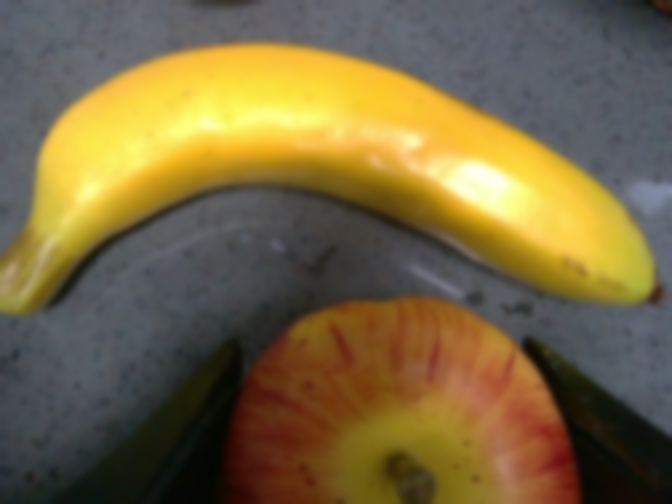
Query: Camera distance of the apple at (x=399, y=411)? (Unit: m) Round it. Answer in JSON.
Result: {"estimate_m": 0.07}
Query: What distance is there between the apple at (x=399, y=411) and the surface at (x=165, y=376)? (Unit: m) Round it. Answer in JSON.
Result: {"estimate_m": 0.09}
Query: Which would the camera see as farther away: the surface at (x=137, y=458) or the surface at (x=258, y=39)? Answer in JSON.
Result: {"estimate": "surface at (x=258, y=39)"}
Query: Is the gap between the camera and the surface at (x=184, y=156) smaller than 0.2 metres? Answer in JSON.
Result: {"estimate": true}
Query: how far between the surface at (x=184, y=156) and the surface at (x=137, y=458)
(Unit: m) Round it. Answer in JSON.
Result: {"estimate_m": 0.08}
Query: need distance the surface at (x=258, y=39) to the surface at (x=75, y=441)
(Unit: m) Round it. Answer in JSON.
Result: {"estimate_m": 0.15}
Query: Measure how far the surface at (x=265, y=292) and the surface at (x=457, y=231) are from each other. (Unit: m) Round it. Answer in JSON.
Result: {"estimate_m": 0.06}
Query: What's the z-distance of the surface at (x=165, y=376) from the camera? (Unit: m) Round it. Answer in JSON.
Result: {"estimate_m": 0.13}
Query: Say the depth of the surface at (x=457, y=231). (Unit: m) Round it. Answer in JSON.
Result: {"estimate_m": 0.12}
